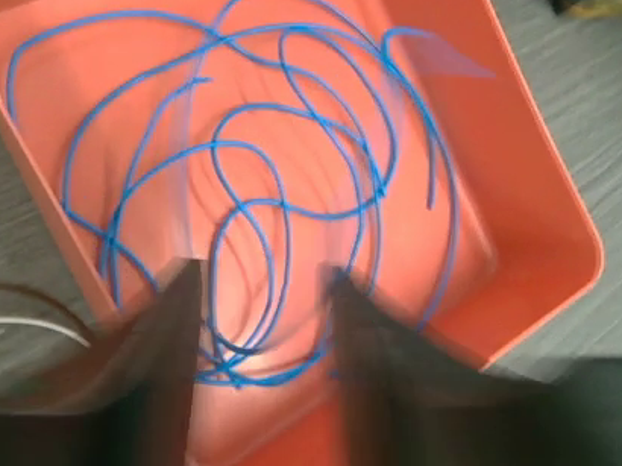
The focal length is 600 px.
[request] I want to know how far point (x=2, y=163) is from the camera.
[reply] Roughly 8.1 inches
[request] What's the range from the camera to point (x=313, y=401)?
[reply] Roughly 9.8 inches
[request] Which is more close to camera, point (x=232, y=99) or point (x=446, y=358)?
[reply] Point (x=446, y=358)
